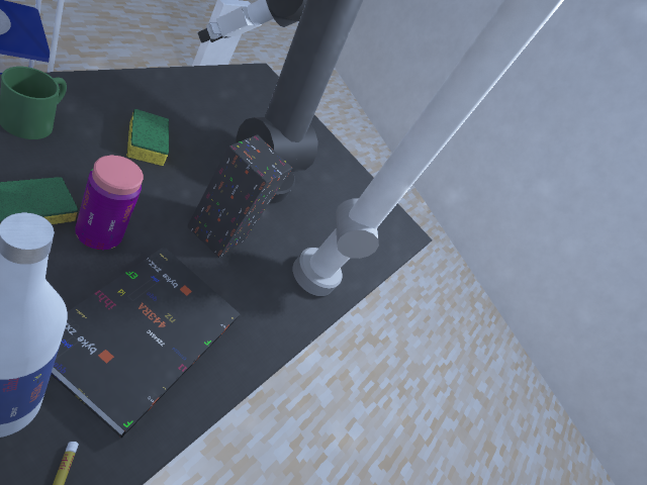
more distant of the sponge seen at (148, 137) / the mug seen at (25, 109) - the sponge
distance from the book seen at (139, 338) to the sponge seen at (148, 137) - 377 millimeters
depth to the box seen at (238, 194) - 674 millimeters
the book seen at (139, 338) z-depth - 582 millimeters
